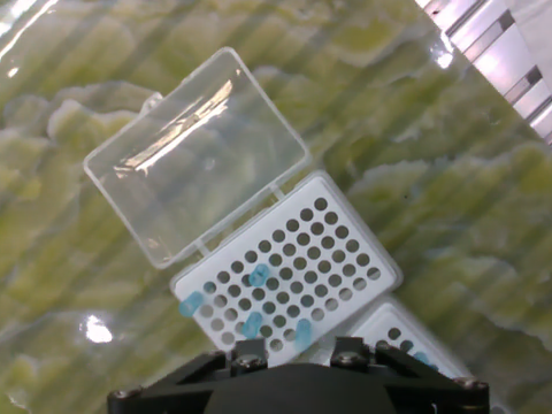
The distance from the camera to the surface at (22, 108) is 37.2 cm.
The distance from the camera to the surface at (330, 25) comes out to 34.4 cm.
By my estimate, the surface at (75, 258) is 38.0 cm from the camera.
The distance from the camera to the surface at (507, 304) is 35.4 cm.
